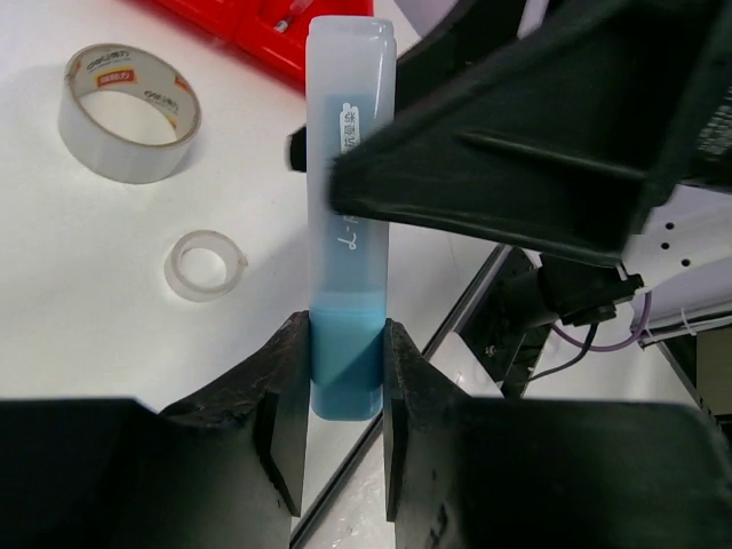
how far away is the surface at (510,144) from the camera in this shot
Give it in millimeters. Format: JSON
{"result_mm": 109}

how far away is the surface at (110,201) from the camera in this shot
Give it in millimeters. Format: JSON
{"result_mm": 307}

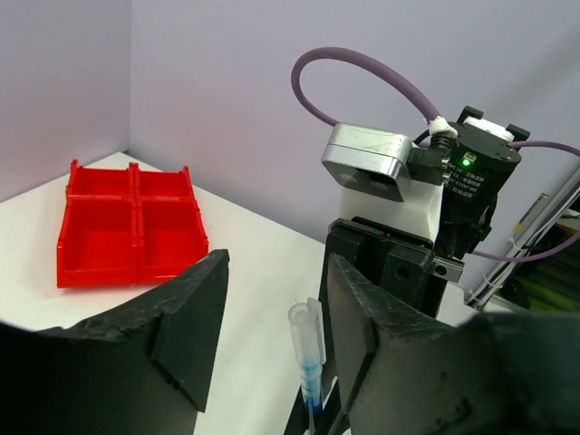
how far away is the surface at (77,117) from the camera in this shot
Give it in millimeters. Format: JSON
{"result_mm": 797}

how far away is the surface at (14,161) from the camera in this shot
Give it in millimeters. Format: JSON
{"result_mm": 702}

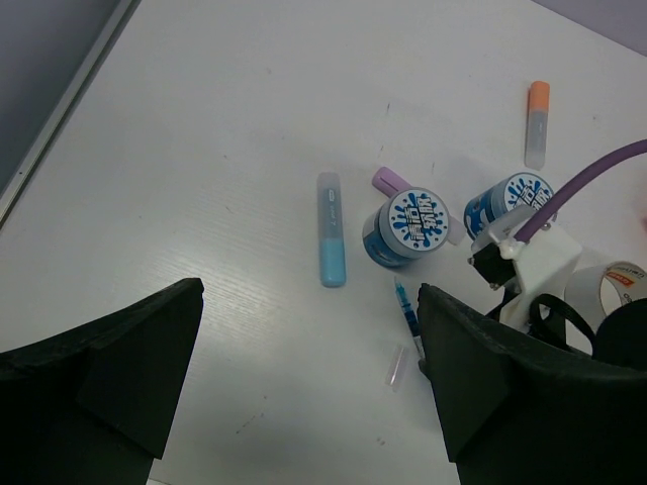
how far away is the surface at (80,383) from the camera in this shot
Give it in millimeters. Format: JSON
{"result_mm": 76}

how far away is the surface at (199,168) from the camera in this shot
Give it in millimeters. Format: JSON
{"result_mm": 399}

